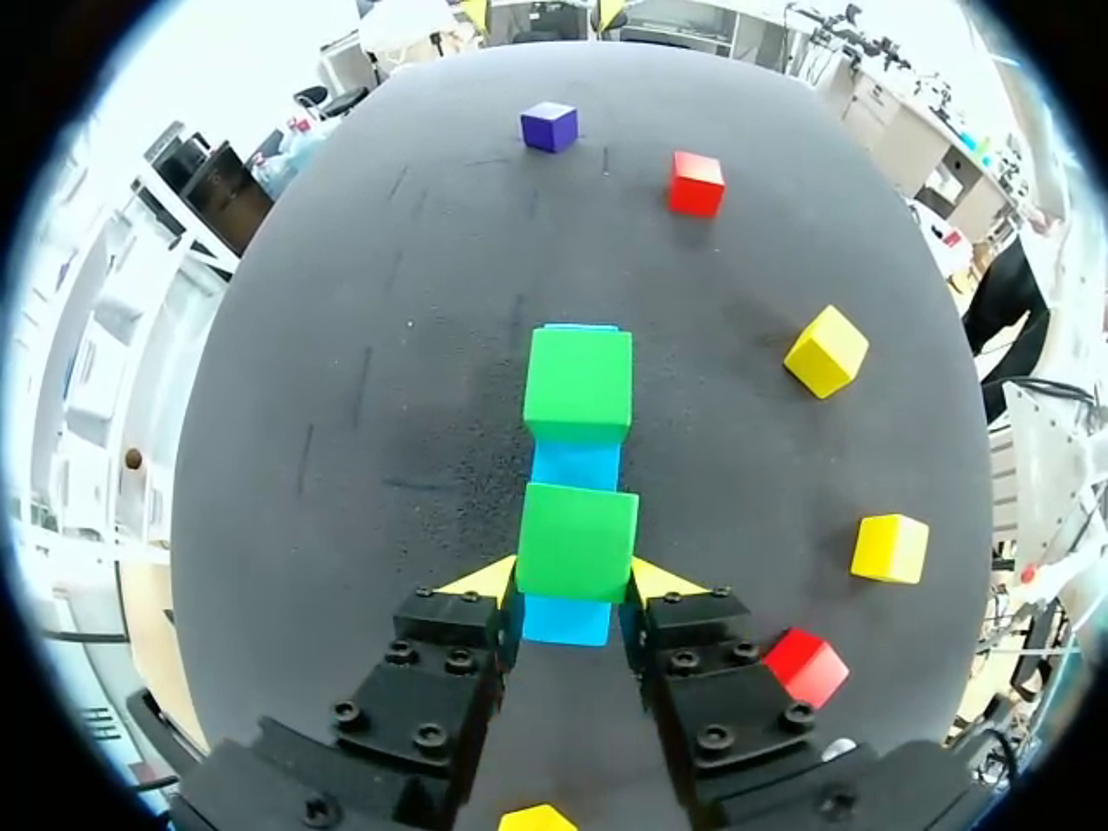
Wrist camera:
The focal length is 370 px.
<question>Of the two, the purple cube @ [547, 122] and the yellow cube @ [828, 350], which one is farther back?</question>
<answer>The purple cube, I'd say.</answer>
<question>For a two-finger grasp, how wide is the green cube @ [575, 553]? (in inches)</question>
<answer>1.2 inches, roughly.</answer>
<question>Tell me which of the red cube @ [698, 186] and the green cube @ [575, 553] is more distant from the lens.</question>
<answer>The red cube is further away.</answer>
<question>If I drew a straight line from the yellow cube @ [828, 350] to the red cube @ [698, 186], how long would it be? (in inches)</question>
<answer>roughly 4.8 inches</answer>
